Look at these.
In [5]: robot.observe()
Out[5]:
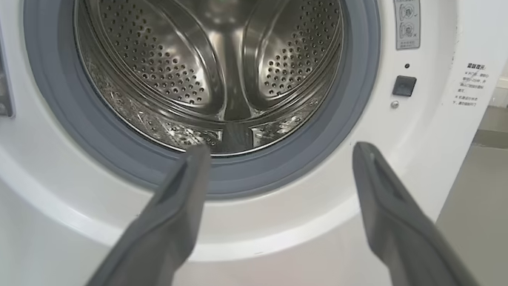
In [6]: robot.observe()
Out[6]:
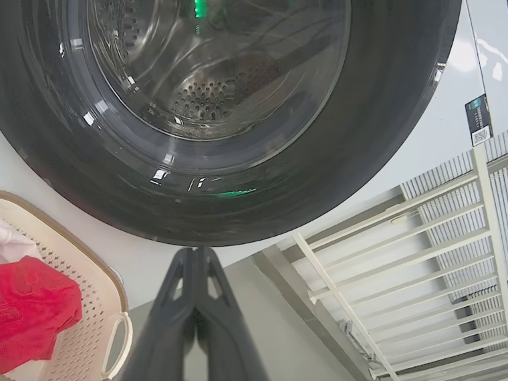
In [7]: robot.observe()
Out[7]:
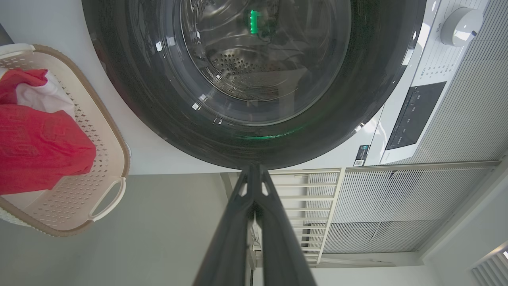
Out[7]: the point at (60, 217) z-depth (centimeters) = 32.7
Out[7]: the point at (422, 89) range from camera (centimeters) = 34.4
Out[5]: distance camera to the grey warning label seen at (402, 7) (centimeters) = 32.3
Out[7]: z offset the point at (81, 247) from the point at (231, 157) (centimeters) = 8.3
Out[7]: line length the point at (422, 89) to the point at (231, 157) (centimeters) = 38.3
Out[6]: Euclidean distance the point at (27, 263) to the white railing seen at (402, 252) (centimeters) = 168.2
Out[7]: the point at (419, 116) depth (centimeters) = 37.9
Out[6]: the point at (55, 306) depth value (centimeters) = 36.1
